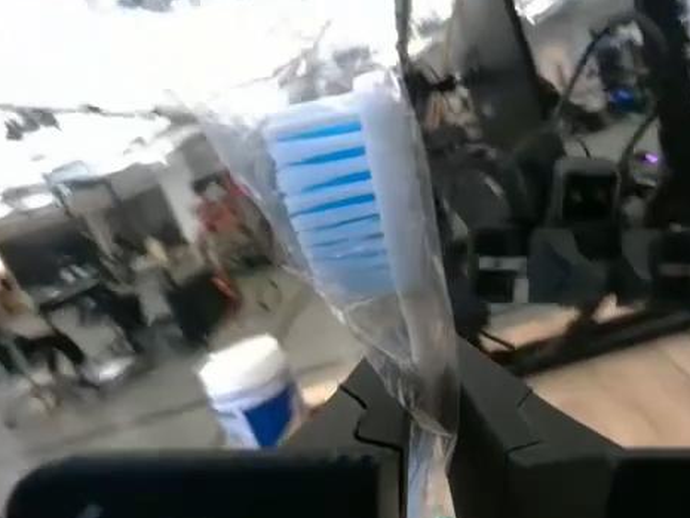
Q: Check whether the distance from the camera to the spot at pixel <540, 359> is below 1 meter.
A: yes
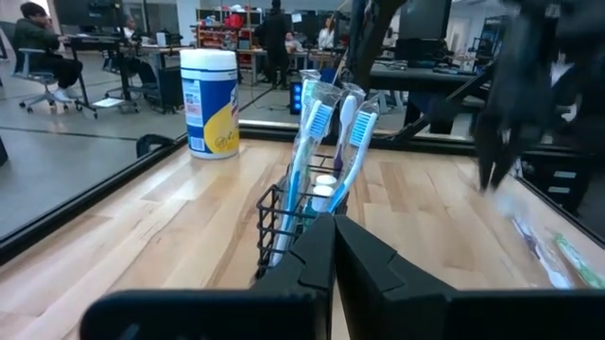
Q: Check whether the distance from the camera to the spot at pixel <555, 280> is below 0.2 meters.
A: no
